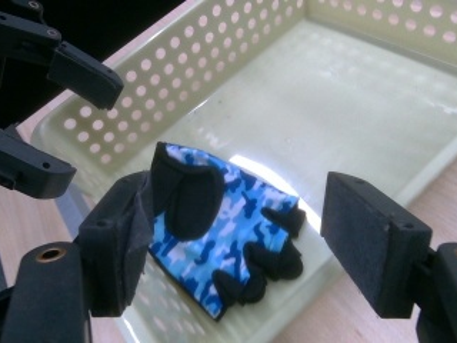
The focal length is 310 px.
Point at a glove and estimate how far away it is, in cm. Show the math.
Location: (227, 223)
Opposite edges: (227, 163), (227, 306)
Apparent span = 306 - 163 = 143 px
Physical span ≈ 8.9 cm
Distance = focal length · physical span / apparent span = 310 · 8.9 / 143 = 19.3 cm
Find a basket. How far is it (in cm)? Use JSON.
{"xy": [312, 87], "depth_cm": 26.5}
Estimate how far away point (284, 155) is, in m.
0.241
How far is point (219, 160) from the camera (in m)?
0.213
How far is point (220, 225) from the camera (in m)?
0.200
